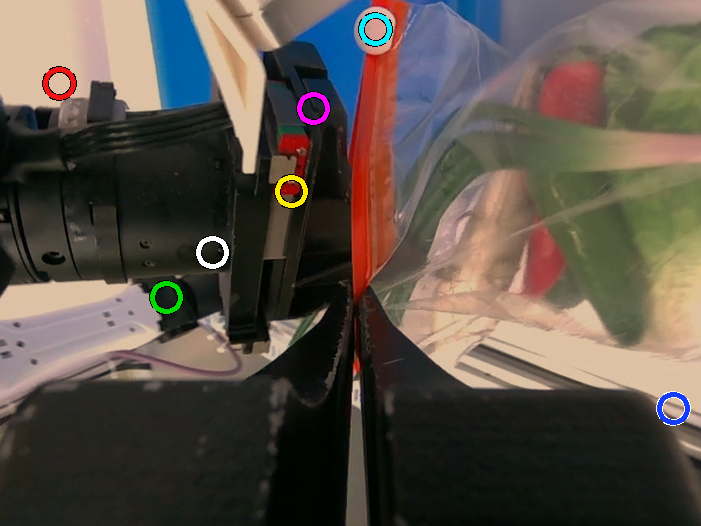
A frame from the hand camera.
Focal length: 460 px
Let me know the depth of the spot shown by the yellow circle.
approximately 14.8 centimeters
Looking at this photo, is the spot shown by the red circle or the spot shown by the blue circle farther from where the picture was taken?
the spot shown by the red circle
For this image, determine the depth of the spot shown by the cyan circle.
approximately 17.4 centimeters
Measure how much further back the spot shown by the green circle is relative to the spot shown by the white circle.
approximately 37.3 centimeters
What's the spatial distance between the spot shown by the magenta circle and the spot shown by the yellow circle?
approximately 2.7 centimeters
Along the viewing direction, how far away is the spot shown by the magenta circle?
approximately 14.4 centimeters
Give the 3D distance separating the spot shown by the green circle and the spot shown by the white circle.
approximately 41.2 centimeters
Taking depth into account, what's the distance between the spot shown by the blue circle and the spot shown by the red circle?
approximately 87.1 centimeters
